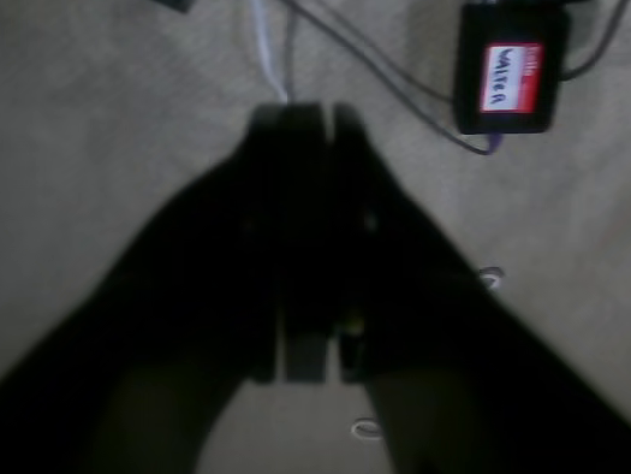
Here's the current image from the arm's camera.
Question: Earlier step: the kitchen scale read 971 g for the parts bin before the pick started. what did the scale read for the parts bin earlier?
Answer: 971 g

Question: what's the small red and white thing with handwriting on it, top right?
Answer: It's a name sticker on a black box-shaped device.

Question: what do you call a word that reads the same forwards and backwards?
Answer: It's called a palindrome.

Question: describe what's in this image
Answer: A blurry dark gripper fills the lower middle of the view over a grey surface, with thin cables, a black box with a red and white sticker at upper right, and a couple of small loop-shaped items.

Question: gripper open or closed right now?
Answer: Looks closed, or nearly so

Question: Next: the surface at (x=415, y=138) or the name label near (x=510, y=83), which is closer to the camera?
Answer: name label near (x=510, y=83)

